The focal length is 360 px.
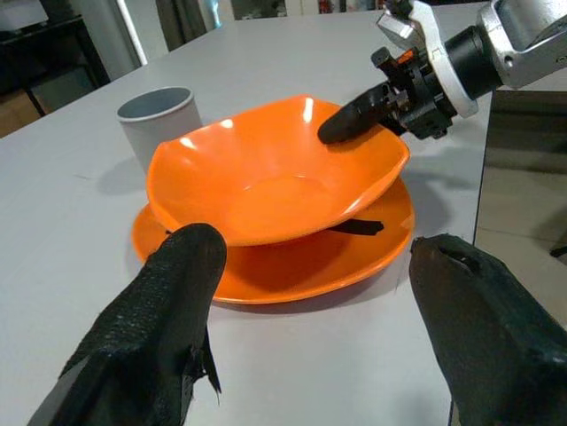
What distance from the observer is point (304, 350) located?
0.218 metres

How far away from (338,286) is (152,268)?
17.4 centimetres

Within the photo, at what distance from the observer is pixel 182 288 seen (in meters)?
0.069

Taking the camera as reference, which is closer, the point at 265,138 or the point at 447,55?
the point at 447,55

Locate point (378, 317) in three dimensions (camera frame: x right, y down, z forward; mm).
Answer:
(57, 64, 226)

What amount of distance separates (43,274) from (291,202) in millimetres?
223

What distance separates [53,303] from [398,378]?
0.850 feet

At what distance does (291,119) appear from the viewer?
33.1cm

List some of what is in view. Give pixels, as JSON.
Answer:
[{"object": "dark strip", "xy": [356, 227]}]

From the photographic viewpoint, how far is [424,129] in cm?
26.4

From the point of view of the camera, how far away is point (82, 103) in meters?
0.697

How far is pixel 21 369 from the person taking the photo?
0.241 meters

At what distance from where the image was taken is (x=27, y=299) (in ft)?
0.961

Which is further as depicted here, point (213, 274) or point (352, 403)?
point (352, 403)

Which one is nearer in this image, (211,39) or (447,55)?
(447,55)

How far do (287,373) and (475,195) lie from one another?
7.94 inches

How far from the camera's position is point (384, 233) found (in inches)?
10.54

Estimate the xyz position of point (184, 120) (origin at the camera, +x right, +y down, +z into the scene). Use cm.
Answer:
(-9.4, -8.6, 33.3)
